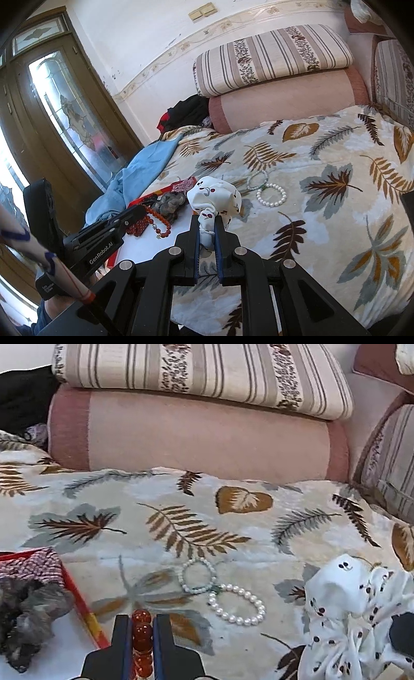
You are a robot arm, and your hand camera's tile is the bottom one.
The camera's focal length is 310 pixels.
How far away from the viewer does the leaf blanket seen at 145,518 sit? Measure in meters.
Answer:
0.492
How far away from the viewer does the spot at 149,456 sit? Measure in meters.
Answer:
0.699
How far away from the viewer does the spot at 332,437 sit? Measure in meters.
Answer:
0.817
